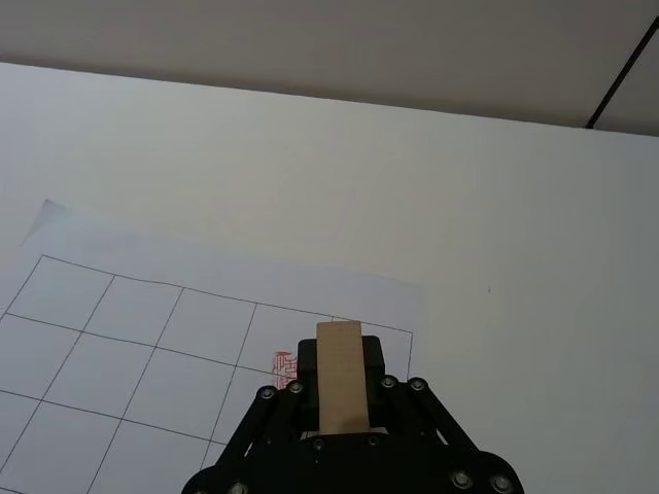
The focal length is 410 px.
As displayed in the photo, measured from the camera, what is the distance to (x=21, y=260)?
21.8cm

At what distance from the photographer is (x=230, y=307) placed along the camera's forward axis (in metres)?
0.206

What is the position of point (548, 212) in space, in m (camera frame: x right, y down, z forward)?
(0.130, -0.021, 0.238)

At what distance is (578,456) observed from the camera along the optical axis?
17.5 centimetres

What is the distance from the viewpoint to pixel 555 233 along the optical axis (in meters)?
0.231

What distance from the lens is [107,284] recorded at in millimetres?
212

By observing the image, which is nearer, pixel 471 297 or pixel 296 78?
pixel 471 297

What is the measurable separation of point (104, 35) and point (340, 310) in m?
0.259

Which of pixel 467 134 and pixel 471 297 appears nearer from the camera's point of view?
pixel 471 297

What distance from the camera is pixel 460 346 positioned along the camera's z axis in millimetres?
199

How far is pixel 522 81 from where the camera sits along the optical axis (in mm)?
262

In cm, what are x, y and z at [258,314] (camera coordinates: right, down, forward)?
(-3.5, 3.4, 20.4)

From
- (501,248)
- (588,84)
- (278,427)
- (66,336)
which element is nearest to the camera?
(278,427)

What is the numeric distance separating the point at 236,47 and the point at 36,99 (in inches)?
5.75

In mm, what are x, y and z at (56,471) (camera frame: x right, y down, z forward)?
(-114, 94, 168)

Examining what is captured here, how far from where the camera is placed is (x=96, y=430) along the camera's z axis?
0.579 ft

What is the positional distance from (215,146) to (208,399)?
0.156 metres

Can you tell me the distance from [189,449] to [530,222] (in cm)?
21.3

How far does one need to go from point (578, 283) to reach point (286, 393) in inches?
6.56

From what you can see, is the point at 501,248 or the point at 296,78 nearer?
the point at 501,248

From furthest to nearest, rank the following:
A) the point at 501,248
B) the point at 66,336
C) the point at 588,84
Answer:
the point at 588,84 > the point at 501,248 > the point at 66,336

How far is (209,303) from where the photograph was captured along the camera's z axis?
20.7cm

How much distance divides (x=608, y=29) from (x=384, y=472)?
10.40 inches
